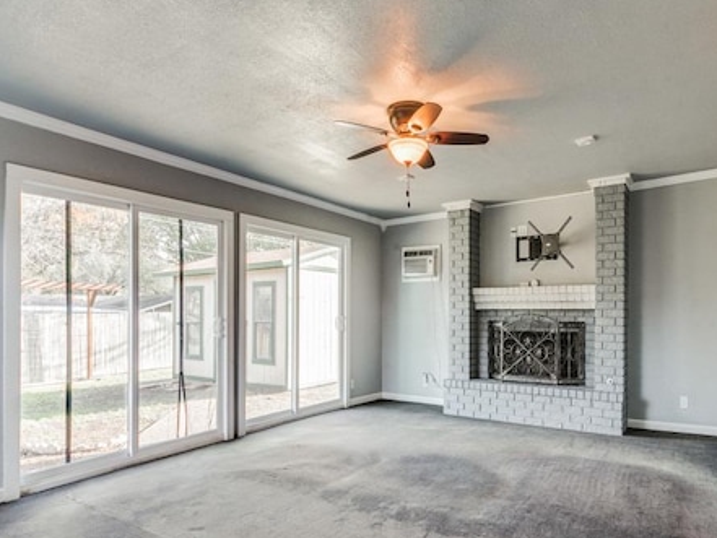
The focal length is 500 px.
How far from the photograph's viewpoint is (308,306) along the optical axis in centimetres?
624

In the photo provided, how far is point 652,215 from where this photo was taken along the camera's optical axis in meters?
5.21

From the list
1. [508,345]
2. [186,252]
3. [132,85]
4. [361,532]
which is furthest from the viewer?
[508,345]

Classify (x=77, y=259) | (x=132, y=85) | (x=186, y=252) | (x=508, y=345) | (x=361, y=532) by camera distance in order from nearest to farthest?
(x=361, y=532)
(x=132, y=85)
(x=77, y=259)
(x=186, y=252)
(x=508, y=345)

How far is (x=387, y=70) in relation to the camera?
3.02m

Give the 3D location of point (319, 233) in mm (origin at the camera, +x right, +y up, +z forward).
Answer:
(-463, 431, 6357)

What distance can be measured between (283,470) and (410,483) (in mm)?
1059

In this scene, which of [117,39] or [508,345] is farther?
[508,345]

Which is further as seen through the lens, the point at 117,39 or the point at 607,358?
the point at 607,358

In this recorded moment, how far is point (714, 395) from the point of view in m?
4.73

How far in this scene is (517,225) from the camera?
624 centimetres

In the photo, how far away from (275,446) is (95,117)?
312 centimetres

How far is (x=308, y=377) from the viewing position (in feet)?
20.4

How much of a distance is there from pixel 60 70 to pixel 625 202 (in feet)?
16.4

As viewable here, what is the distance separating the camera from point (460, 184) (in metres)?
5.51

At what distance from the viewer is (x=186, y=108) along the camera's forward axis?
3697mm

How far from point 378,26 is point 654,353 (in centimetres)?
448

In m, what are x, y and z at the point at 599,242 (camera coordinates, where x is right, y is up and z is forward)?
(2.60, 0.28, 5.24)

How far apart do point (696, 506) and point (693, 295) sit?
104 inches

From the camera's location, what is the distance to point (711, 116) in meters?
3.55

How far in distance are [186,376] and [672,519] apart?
4.06m

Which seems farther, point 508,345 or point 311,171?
point 508,345

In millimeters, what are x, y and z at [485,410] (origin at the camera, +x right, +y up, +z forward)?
(1517, -1687, 5779)
